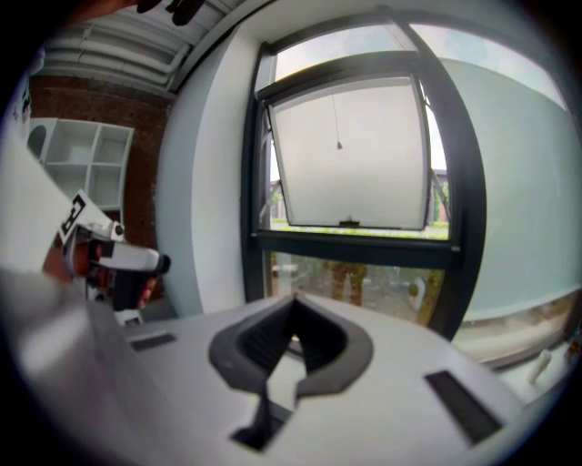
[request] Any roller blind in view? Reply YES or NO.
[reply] YES
